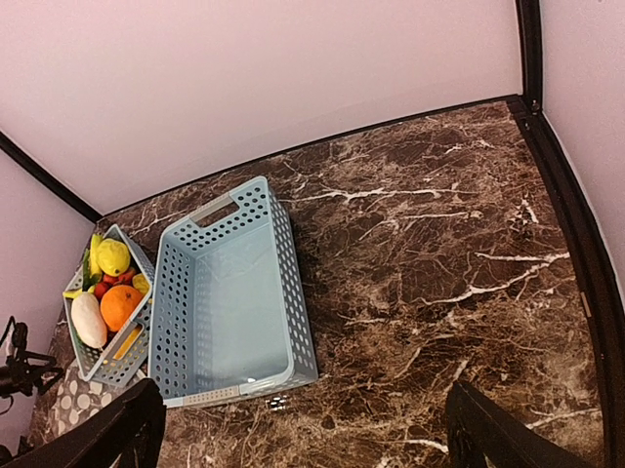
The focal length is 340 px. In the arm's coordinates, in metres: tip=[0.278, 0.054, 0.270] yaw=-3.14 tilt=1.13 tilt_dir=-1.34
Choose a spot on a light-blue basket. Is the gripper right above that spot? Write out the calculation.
Light-blue basket: at (230, 340)
Going straight down, the gripper lands at: (418, 426)
Gap right in the image ≈ -0.240 m
Gap up in the image ≈ 0.130 m
Image right, in the arm's axes = (cos(yaw), sin(yaw)) = (cos(-3.14), sin(-3.14)) = (-1.000, -0.002)
Image up, in the arm's axes = (-sin(yaw), cos(yaw)) = (0.002, -1.000)
Move = gap right * image right + gap up * image up = -0.240 * (-1.000, -0.002) + 0.130 * (0.002, -1.000) = (0.240, -0.130) m
New position = tip + move = (0.278, 0.054) + (0.240, -0.130) = (0.518, -0.076) m
Length of the move = sqrt(0.240^2 + (-0.130)^2) = 0.273 m
Lined up (within 0.02 m)? 0.273 >= 0.02, so no
